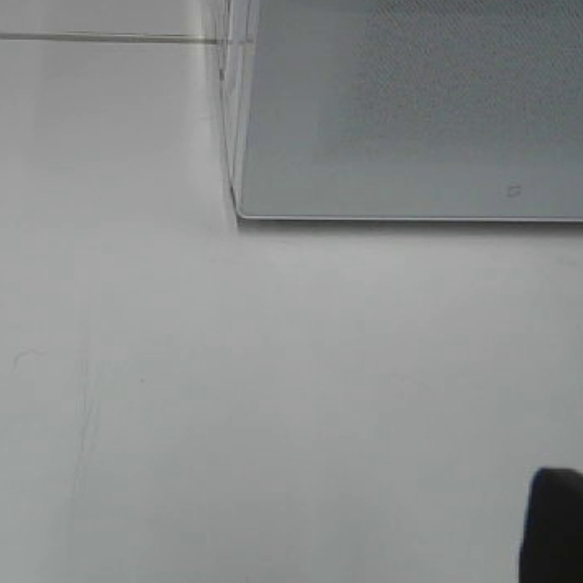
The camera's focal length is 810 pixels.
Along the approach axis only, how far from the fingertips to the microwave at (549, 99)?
The microwave at (549, 99): 38.9 cm.
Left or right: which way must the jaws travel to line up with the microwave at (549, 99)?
The answer is right.
